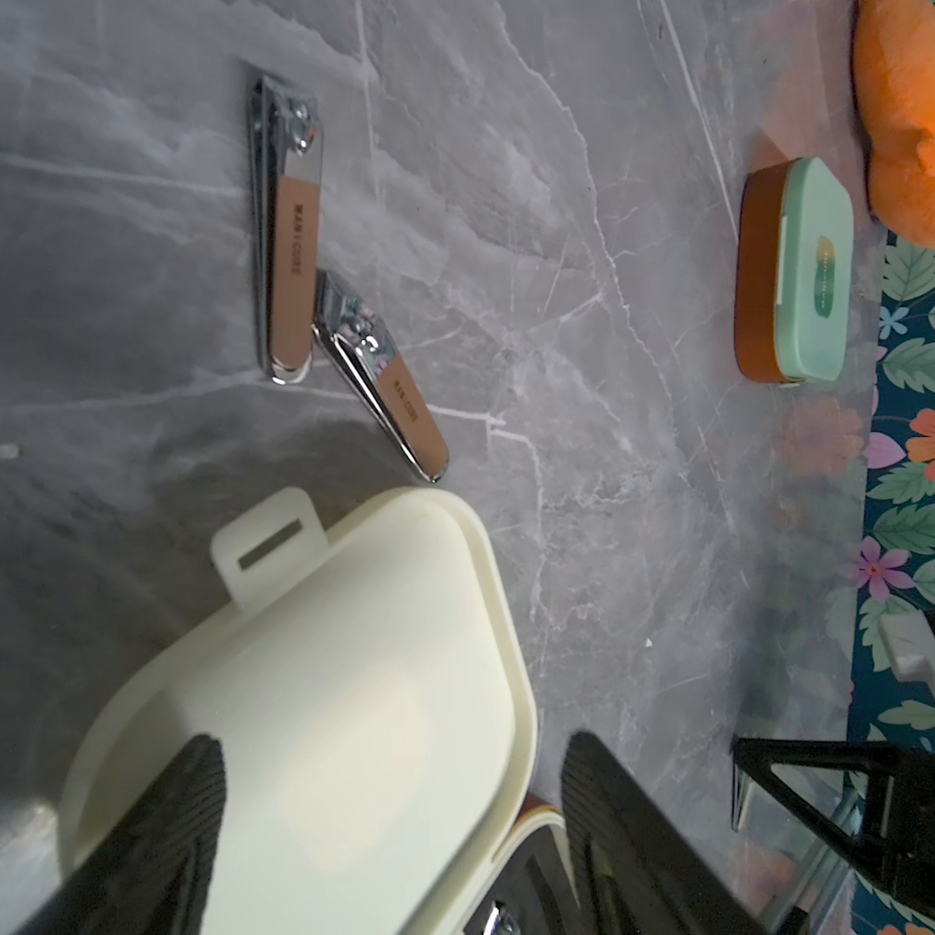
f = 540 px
- Which side edge of the image, right or left, would the larger clipper located at (285, 235) reach first if pushed sideways along the shortest route out?
= left
- Suppose the gripper picks items starting from the bottom of the frame and working up. Which of the smaller clipper located at (382, 376) or the larger clipper located at (285, 235) does it pick first?
= the smaller clipper
